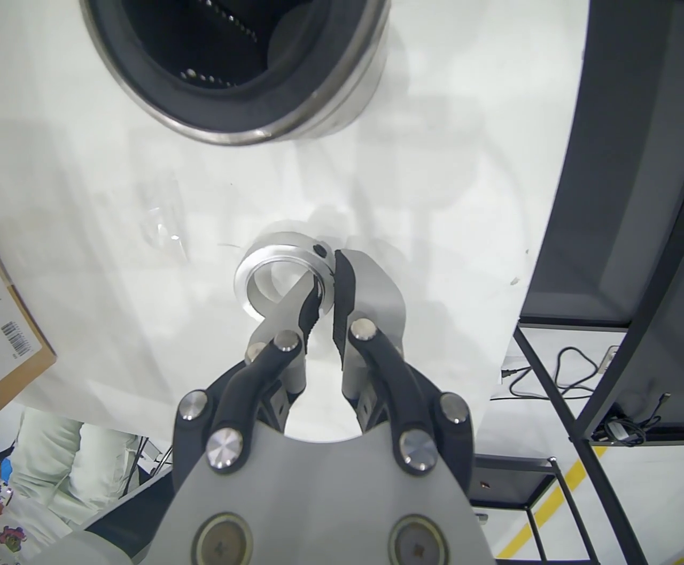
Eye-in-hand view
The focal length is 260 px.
* **the surface at 492,429 depth estimate (inches):** 40
* **the surface at 544,334 depth estimate (inches):** 31
* **the surface at 562,239 depth estimate (inches):** 24
* **the surface at 274,445 depth estimate (inches):** 2
* **the surface at 390,92 depth estimate (inches):** 4
* **the surface at 231,511 depth estimate (inches):** 2
* **dist the surface at 562,239 to the surface at 492,429 (inches):** 34
